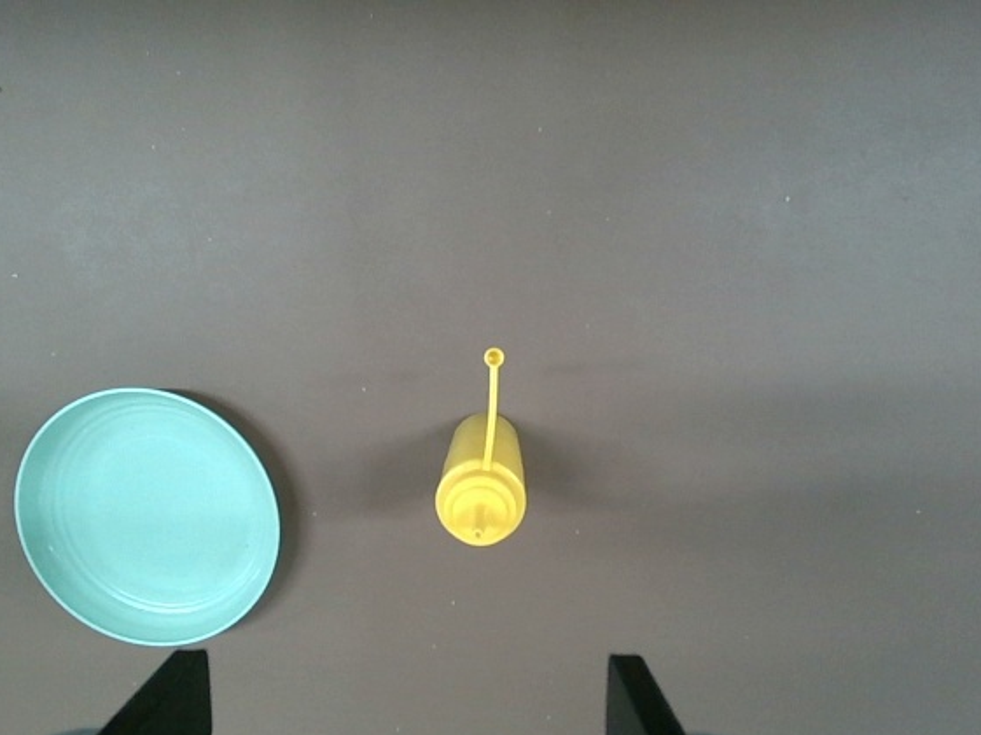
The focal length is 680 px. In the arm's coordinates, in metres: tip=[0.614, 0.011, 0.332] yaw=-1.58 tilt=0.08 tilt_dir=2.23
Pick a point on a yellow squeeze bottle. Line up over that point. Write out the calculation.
Yellow squeeze bottle: at (480, 497)
Spot straight below the gripper: (456, 477)
Offset right in the picture ≈ 0.012 m
Offset up in the picture ≈ -0.009 m
Picture right, in the arm's axes = (cos(yaw), sin(yaw)) = (cos(-1.58), sin(-1.58)) = (-0.009, -1.000)
Picture up, in the arm's axes = (-sin(yaw), cos(yaw)) = (1.000, -0.009)
Move = offset right · picture right + offset up · picture up = 0.012 · (-0.009, -1.000) + (-0.009) · (1.000, -0.009) = (-0.009, -0.012) m
Target = tip + move = (0.614, 0.011) + (-0.009, -0.012) = (0.605, -0.001) m
Length of the move = √((-0.009)² + (-0.012)²) = 0.015 m
Lined up to begin with (within 0.02 m)? 0.015 < 0.02, so yes
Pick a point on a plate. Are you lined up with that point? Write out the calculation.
Plate: at (146, 503)
Spot straight below the gripper: (456, 477)
Offset right in the picture ≈ -0.245 m
Offset up in the picture ≈ -0.054 m
Picture right, in the arm's axes = (cos(yaw), sin(yaw)) = (cos(-1.58), sin(-1.58)) = (-0.009, -1.000)
Picture up, in the arm's axes = (-sin(yaw), cos(yaw)) = (1.000, -0.009)
Move = offset right · picture right + offset up · picture up = -0.245 · (-0.009, -1.000) + (-0.054) · (1.000, -0.009) = (-0.052, 0.245) m
Target = tip + move = (0.614, 0.011) + (-0.052, 0.245) = (0.562, 0.256) m
Length of the move = √((-0.052)² + 0.245²) = 0.250 m
Lined up (within 0.02 m)? 0.250 ≥ 0.02, so no
